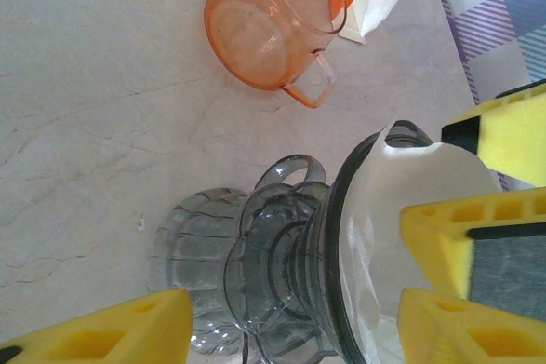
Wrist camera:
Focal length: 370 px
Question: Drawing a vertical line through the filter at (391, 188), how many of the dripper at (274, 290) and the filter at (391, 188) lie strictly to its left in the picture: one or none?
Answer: one

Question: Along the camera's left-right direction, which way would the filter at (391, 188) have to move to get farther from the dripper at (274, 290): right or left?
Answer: right

